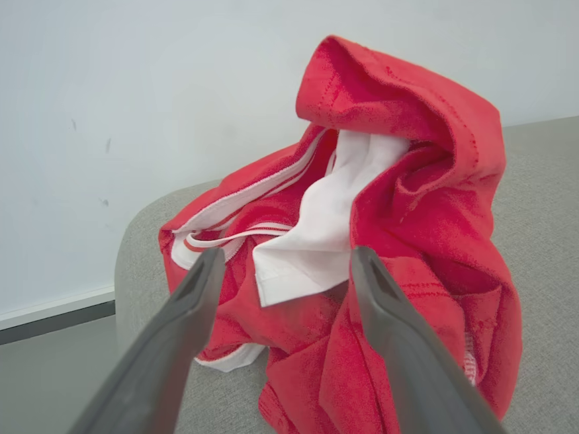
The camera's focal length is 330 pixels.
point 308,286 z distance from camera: 13.4 cm
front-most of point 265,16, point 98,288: Point 265,16
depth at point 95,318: 60.2 cm
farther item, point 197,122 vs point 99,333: Point 99,333
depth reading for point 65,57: 39.6 cm
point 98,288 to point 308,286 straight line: 58.3 cm
